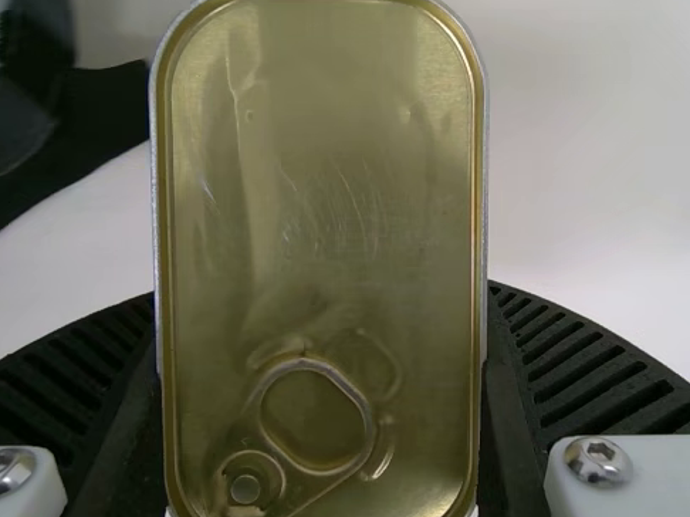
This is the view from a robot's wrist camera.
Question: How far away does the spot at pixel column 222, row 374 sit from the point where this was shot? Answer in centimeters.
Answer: It's about 9.0 cm away.

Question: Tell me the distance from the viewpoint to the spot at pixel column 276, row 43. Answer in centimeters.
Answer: 8.8 cm from the camera.

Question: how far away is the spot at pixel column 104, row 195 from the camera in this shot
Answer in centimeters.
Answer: Roughly 22.9 cm.

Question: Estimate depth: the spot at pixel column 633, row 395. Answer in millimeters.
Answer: 77 mm, roughly.

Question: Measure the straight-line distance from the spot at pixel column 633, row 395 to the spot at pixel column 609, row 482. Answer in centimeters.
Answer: Best guess: 2.1 cm.

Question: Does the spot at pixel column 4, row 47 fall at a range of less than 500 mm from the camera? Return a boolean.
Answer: True

